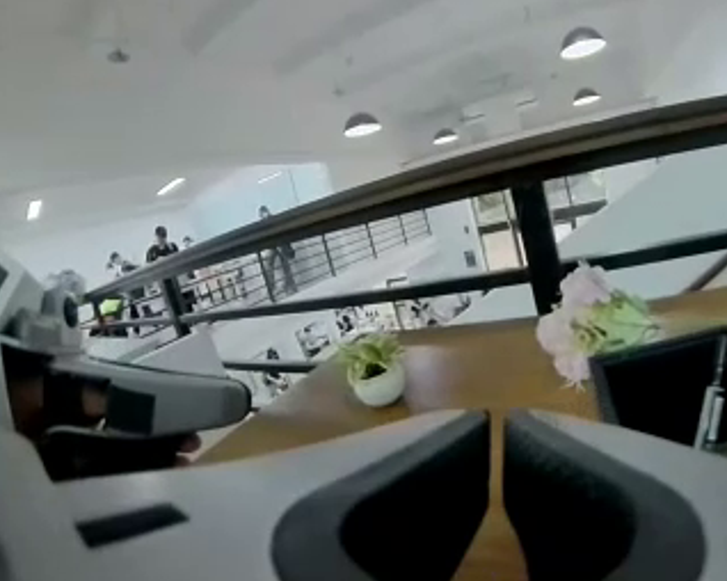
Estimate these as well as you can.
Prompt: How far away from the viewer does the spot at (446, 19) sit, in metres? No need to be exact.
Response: I'd say 3.53 metres.

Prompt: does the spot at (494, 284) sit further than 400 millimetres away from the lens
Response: yes

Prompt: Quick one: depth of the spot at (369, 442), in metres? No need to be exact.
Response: Estimated at 0.07 metres.

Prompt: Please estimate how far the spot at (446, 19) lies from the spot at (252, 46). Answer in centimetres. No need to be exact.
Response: Straight line: 248 centimetres.

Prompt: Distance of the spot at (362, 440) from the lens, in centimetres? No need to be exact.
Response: It's about 7 centimetres away.

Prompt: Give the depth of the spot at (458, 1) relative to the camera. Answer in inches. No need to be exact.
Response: About 128 inches from the camera.

